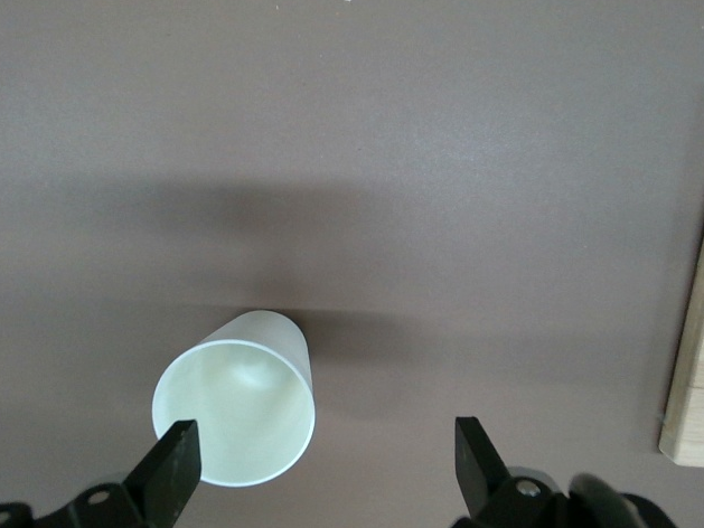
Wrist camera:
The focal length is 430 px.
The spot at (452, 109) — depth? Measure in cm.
~25 centimeters
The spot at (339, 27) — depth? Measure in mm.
~245 millimeters
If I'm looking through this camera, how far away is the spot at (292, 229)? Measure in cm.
~27 centimeters
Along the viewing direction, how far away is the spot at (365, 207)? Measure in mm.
~263 millimeters
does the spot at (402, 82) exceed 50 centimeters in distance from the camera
no
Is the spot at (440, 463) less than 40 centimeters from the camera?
yes
